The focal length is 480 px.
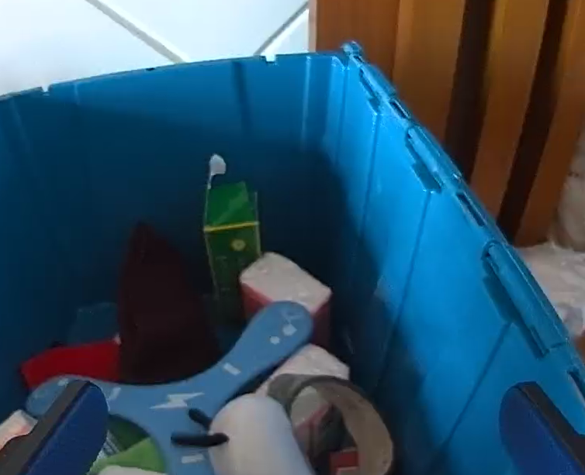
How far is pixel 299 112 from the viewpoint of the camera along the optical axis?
465 millimetres

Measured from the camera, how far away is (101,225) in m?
0.51

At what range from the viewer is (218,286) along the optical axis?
0.48 metres

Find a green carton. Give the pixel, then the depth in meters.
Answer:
(230, 244), 0.451 meters

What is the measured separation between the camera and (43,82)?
0.69m

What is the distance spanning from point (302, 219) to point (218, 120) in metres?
0.15

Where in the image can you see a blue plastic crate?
(19, 197)

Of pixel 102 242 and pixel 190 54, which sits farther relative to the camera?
pixel 190 54

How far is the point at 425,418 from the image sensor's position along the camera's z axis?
27.6cm

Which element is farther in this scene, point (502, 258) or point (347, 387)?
point (347, 387)

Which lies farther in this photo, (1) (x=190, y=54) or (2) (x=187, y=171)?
(1) (x=190, y=54)

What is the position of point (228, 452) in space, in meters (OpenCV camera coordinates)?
(-0.039, 0.128, 0.265)

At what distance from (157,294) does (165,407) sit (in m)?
0.15

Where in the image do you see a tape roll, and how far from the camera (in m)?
(353,414), 0.333 m

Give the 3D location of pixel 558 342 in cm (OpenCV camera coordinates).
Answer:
(10.2, 4.0, 16.1)

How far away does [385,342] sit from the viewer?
34.5 centimetres

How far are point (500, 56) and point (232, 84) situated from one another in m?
0.42

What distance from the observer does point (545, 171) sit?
76.0cm

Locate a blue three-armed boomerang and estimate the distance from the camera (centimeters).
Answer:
[205,414], 29.8 centimeters

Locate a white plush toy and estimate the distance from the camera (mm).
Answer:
(299,461), 265 mm

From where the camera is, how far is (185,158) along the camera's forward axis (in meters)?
0.47

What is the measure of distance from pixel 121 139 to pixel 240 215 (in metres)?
0.14
